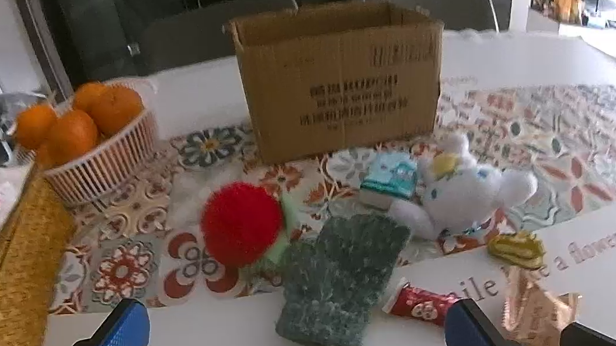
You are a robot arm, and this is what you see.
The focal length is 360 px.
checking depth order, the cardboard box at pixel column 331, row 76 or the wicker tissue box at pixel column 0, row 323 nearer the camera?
wicker tissue box
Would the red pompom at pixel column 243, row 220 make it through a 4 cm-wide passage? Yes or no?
no
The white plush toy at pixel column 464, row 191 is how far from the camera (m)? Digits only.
0.304
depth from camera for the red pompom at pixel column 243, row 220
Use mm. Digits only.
305
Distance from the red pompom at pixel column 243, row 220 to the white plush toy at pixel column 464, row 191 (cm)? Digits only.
20.1
